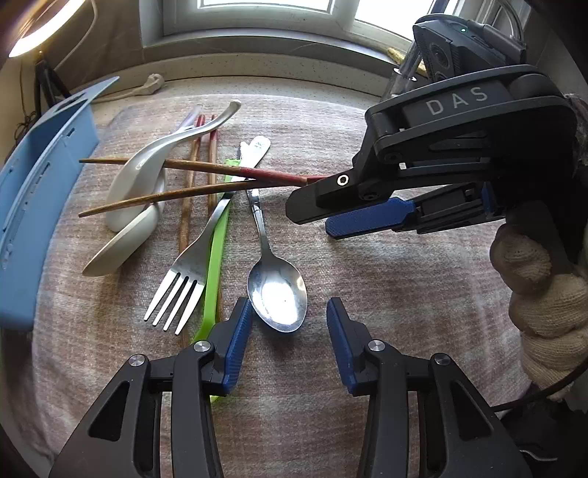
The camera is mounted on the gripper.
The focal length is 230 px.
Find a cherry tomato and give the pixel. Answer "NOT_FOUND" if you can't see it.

NOT_FOUND

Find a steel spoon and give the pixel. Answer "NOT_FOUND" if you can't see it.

(278, 294)

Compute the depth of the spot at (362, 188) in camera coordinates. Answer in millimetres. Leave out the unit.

86

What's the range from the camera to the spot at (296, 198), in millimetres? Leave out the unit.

117

